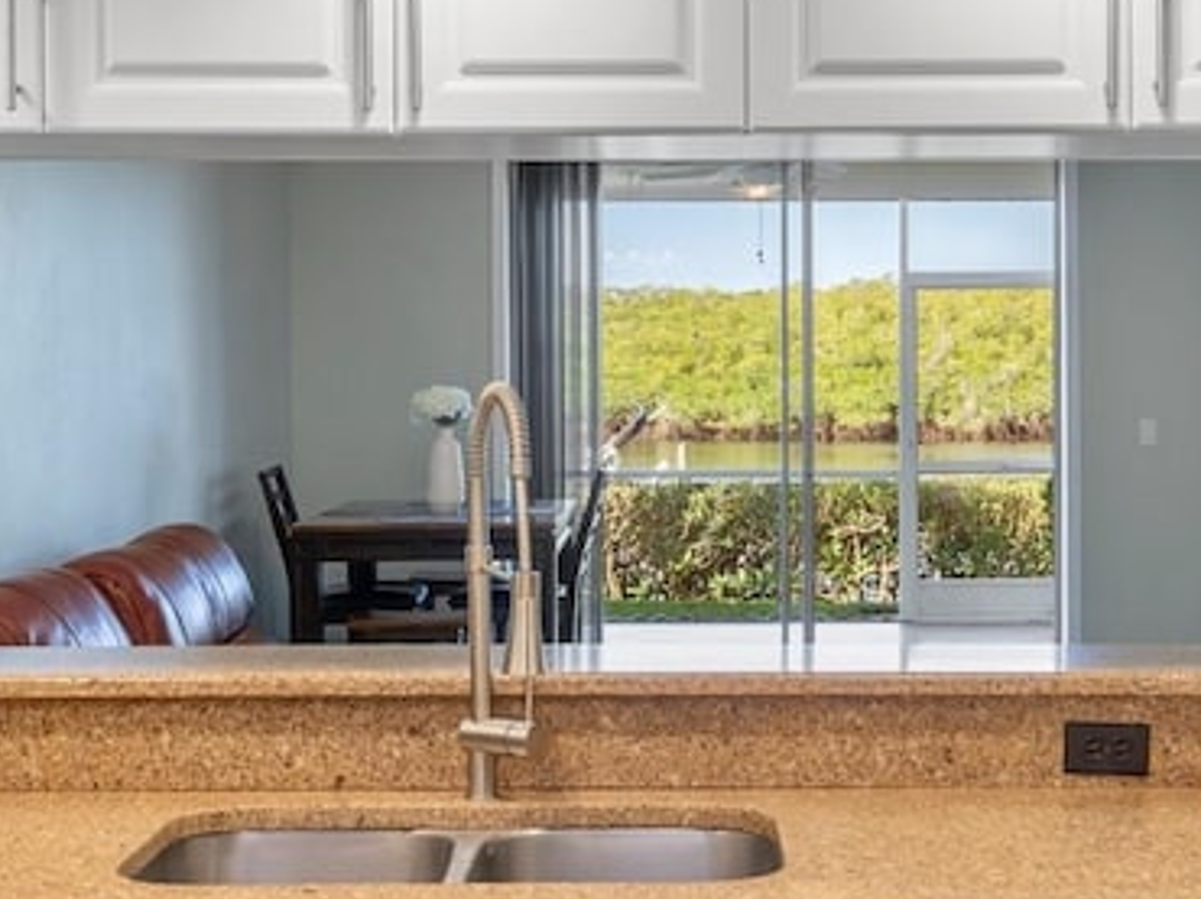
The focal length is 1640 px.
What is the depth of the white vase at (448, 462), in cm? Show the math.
Edge pixels: (445, 425), (445, 509)
Real span ≈ 30.9 cm
Span in the image = 509 - 425 = 84 px
Depth = focal length * real span / span in the image = 1640 * 30.9 / 84 = 603.3 cm
